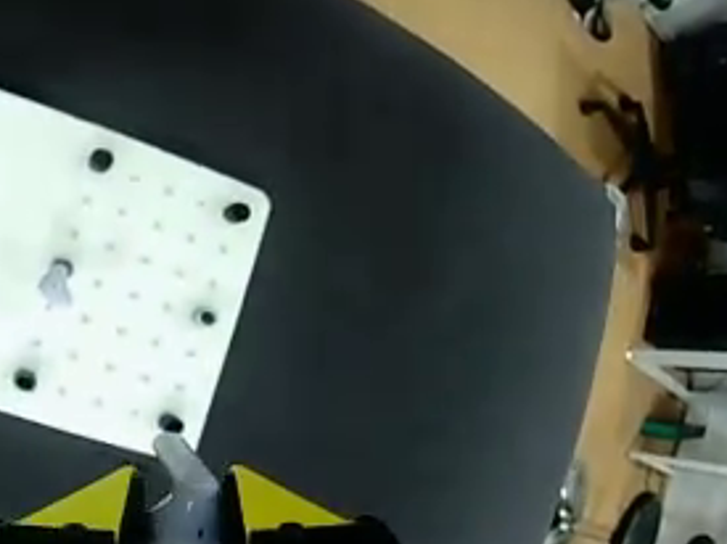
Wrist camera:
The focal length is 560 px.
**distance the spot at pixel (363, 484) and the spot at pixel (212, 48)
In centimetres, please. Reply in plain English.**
Just about 29.4 cm.

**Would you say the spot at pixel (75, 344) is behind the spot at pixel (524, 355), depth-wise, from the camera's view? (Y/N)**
N.

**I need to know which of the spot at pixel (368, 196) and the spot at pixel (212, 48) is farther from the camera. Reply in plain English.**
The spot at pixel (368, 196), it's more distant.

